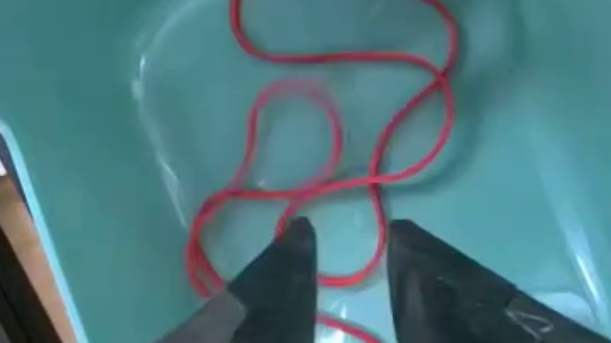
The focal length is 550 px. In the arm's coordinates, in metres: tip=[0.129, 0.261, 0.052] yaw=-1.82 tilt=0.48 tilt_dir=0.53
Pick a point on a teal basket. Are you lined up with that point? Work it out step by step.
Teal basket: at (44, 5)
Where the gripper would land: (401, 209)
Gap right in the image ≈ -0.086 m
Gap up in the image ≈ 0.055 m
Image right, in the arm's axes = (cos(yaw), sin(yaw)) = (cos(-1.82), sin(-1.82)) = (-0.247, -0.969)
Image up, in the arm's axes = (-sin(yaw), cos(yaw)) = (0.969, -0.247)
Move = gap right * image right + gap up * image up = -0.086 * (-0.247, -0.969) + 0.055 * (0.969, -0.247) = (0.075, 0.070) m
New position = tip + move = (0.129, 0.261) + (0.075, 0.070) = (0.204, 0.331) m
Length of the move = sqrt(0.075^2 + 0.070^2) = 0.103 m
Lined up (within 0.02 m)? 0.103 >= 0.02, so no
